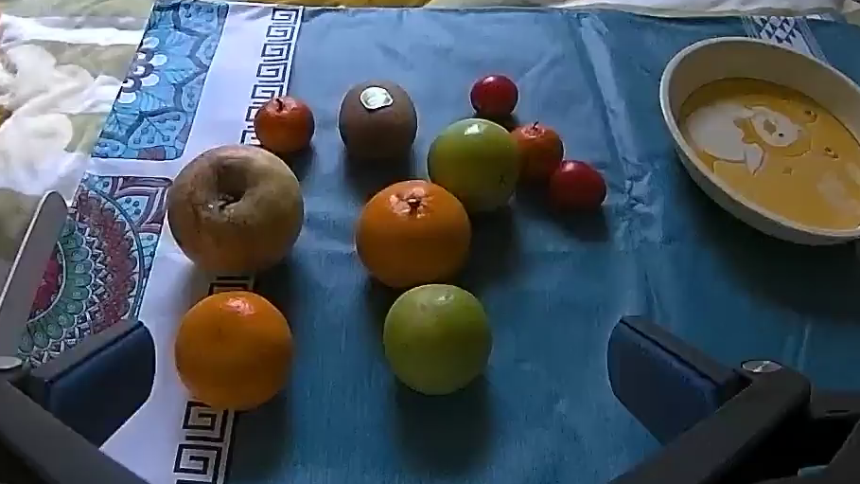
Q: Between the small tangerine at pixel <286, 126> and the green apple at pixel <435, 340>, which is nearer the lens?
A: The green apple.
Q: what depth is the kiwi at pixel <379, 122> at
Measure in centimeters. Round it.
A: Approx. 44 cm.
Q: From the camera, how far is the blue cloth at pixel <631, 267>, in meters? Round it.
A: Approx. 0.39 m.
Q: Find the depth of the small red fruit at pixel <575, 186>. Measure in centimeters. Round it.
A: Approx. 42 cm.
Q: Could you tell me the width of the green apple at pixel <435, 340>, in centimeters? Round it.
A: Approx. 5 cm.
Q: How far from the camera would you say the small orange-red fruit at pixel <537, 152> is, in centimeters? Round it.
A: Approx. 43 cm.
